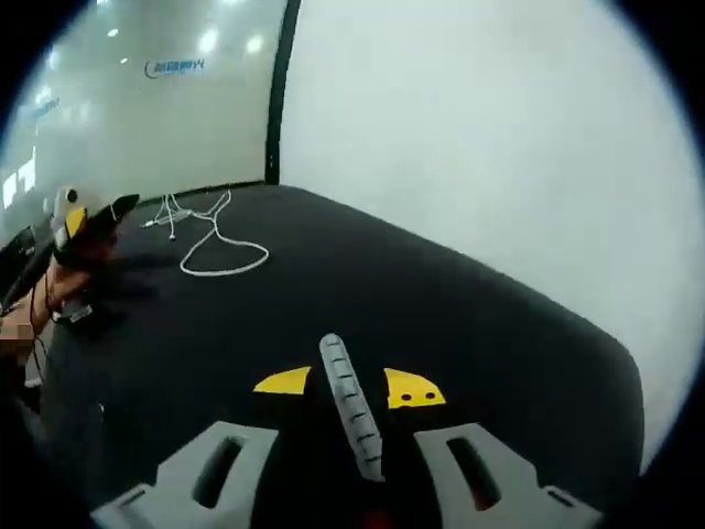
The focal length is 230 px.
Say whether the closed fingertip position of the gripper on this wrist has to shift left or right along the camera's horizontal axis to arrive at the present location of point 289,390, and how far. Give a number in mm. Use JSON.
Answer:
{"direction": "left", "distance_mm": 36}

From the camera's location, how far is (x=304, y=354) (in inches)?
7.34

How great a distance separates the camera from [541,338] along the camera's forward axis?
21.9cm

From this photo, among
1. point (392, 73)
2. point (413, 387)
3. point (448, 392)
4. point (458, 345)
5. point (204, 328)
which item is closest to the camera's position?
point (413, 387)

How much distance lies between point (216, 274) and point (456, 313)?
12.16 inches

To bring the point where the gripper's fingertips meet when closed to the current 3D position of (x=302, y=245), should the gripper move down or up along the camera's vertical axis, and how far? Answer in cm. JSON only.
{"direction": "up", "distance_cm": 8.7}

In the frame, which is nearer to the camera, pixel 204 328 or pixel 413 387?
pixel 413 387

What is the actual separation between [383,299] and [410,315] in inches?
1.55

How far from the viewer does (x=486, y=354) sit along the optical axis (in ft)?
0.658

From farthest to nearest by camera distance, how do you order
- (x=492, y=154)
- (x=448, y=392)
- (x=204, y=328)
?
(x=492, y=154), (x=204, y=328), (x=448, y=392)

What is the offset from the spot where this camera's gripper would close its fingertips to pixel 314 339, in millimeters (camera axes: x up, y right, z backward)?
(-13, -44, -75)

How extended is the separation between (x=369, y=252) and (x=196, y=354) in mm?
298

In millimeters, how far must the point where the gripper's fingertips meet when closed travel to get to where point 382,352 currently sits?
77

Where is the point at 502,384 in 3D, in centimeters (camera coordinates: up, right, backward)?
(-11.3, 14.4, -16.4)

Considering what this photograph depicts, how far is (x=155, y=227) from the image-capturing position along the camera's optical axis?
387 mm

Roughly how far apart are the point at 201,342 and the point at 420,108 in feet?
1.791

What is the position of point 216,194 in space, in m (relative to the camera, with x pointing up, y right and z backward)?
(0.235, -0.448, -0.665)

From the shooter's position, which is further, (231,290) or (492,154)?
(492,154)

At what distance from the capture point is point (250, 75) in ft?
2.053

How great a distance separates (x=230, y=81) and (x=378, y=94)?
60.6cm

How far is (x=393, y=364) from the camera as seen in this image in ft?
0.612

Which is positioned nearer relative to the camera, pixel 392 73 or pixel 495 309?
pixel 495 309

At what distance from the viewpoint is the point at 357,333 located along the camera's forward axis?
8.57 inches

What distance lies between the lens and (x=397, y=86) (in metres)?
0.419

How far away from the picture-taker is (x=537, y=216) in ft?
0.978

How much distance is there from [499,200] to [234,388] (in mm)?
460

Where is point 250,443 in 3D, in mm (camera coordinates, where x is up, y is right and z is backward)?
(-51, -28, -47)
